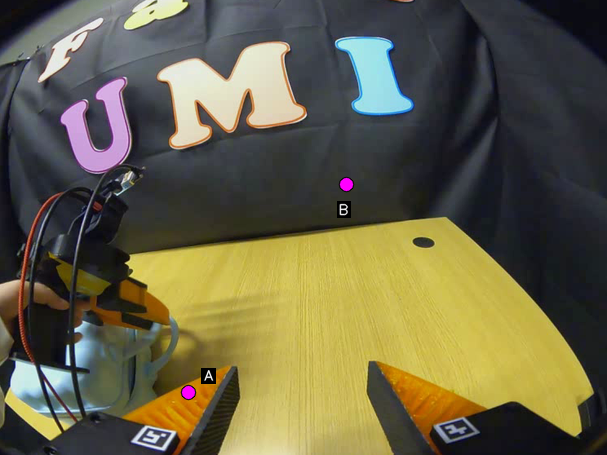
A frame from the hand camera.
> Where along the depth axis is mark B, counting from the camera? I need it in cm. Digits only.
69.6
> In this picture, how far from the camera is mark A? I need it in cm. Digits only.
9.6
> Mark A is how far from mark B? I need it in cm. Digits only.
66.3
